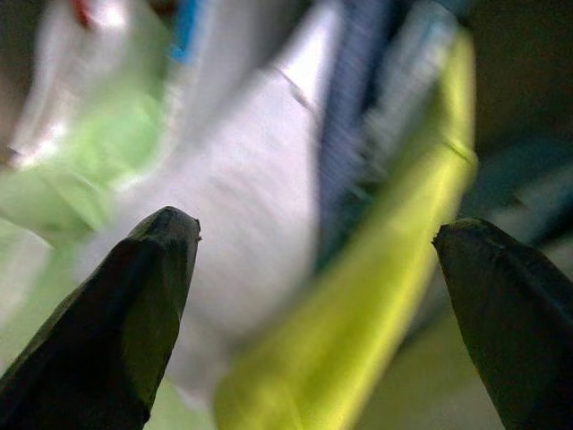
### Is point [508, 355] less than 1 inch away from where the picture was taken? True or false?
False

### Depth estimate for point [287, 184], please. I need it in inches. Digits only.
5.6

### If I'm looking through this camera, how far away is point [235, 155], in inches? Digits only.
5.6

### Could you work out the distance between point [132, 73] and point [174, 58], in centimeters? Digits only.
3.1

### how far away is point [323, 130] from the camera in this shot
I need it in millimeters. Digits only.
149

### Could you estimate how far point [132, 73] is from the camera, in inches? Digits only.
7.8

